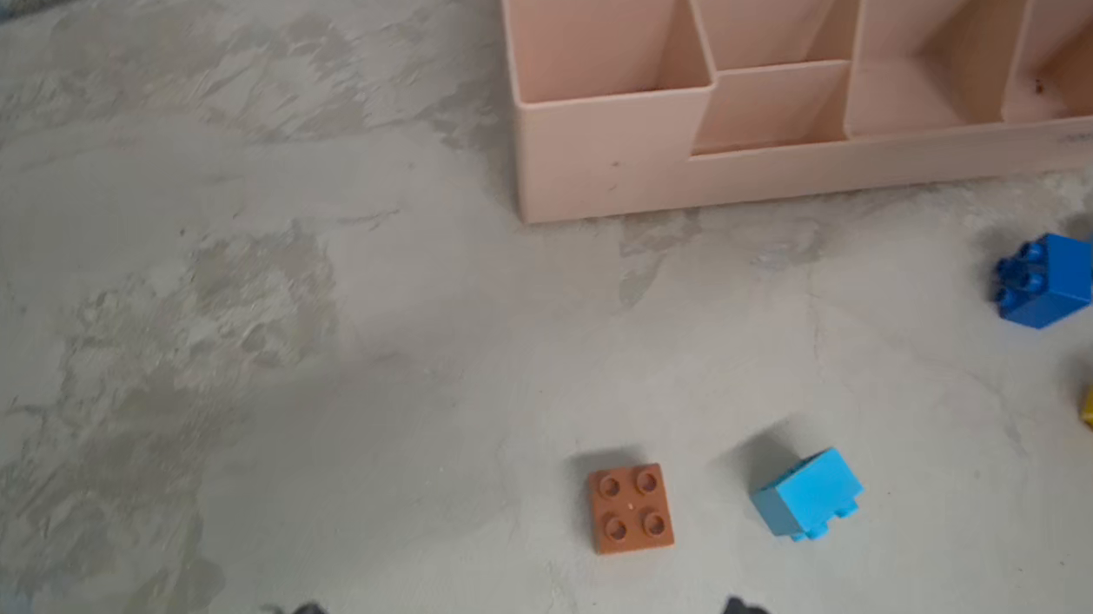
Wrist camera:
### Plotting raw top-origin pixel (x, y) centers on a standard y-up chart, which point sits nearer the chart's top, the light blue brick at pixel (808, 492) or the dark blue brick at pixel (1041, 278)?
The light blue brick.

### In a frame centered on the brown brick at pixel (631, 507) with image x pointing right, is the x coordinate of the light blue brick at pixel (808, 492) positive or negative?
Positive.

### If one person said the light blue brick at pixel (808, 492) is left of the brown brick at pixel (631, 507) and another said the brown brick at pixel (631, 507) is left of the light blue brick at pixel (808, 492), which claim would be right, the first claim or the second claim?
The second claim.

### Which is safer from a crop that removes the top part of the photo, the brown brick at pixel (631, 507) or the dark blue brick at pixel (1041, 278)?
The brown brick.

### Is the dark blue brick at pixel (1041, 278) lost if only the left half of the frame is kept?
Yes.

